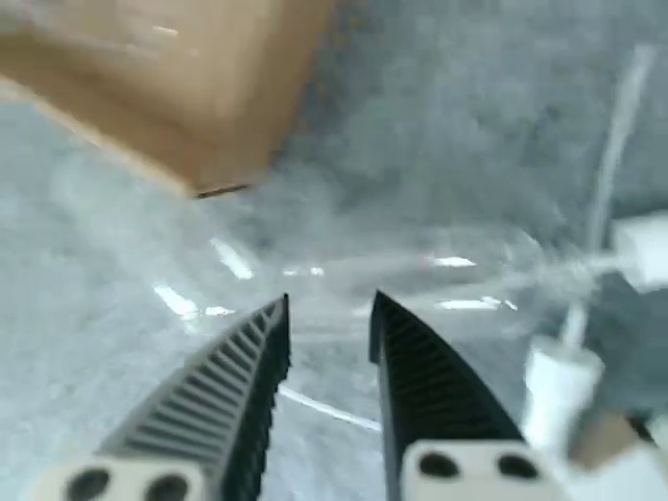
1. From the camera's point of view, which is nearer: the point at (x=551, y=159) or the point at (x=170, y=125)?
the point at (x=551, y=159)
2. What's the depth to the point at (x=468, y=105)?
about 18.2 cm
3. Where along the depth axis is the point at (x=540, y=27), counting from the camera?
about 17.1 cm
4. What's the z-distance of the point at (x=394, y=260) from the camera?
about 19.9 cm
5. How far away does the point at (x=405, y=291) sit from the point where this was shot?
about 20.0 cm
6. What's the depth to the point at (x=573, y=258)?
about 17.9 cm
